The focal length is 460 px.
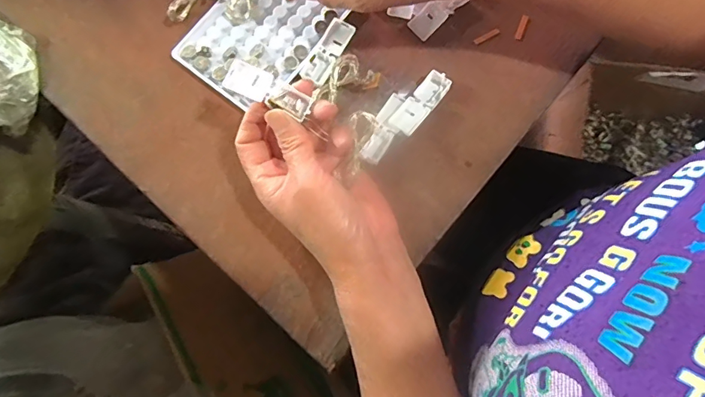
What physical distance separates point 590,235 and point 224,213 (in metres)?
0.25

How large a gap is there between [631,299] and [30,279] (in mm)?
841

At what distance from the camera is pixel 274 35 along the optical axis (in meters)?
0.36

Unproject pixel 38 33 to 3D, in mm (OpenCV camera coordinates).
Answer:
(-269, -142, 389)

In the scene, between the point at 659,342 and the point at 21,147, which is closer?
the point at 659,342

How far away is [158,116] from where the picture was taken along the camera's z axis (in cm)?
36.5

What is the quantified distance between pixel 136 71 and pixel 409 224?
0.831ft

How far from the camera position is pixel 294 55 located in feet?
1.16

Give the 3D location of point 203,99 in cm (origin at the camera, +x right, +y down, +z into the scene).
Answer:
(-11.8, -7.9, 36.2)

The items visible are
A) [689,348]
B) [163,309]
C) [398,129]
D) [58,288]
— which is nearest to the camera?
[689,348]

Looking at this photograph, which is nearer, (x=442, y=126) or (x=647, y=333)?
(x=647, y=333)

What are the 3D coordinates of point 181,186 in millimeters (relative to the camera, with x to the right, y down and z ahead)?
(-130, -10, 353)

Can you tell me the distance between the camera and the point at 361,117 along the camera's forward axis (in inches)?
11.87

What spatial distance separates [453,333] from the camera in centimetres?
41.5

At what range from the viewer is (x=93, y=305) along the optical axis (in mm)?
765

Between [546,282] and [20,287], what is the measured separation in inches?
31.27

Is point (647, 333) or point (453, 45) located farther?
point (453, 45)

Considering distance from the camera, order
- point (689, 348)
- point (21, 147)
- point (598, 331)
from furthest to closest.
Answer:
point (21, 147), point (598, 331), point (689, 348)

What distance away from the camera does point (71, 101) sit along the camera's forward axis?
1.226ft

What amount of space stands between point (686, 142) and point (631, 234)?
873 millimetres

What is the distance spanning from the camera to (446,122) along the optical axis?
0.34 metres

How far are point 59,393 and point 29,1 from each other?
0.49 m

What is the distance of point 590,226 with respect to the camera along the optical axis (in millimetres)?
279
